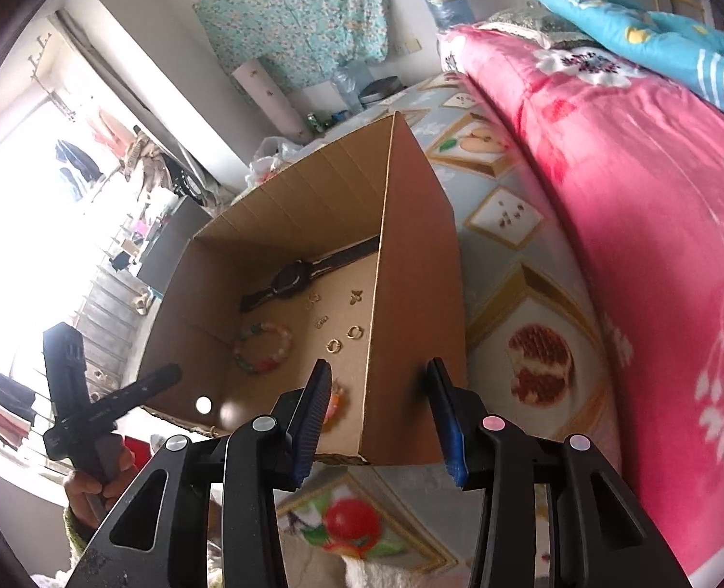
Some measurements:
1. Who's closer to the camera, the spot at pixel 509,270 or the spot at pixel 398,107?
The spot at pixel 509,270.
2. How far is the spot at pixel 483,77 away from the spot at pixel 398,107? (Unit: centimeters) A rough figure will do.
Approx. 18 cm.
3. How much more distant than the spot at pixel 413,409 is the spot at pixel 483,77? (Unit: centimeters) A rough figure will do.
Approx. 30 cm.
4. Estimate the real-world distance between the spot at pixel 471,539 and the spot at pixel 578,358. (Unit: centimeters) A rough figure will do.
Approx. 15 cm.
5. distance the spot at pixel 413,409 and the spot at pixel 509,270
(Unit: centimeters) A rough figure will do.
Approx. 16 cm.
6. More than 6.8 cm between the camera and the spot at pixel 578,358?
Yes.
7. Camera-to-spot at pixel 471,539 range? (Unit: centimeters) A rough figure will do.
Approx. 14 cm.
8. How far is the spot at pixel 458,506 from me, looking through this camera? (Unit: centimeters) A rough figure will do.
Approx. 15 cm.
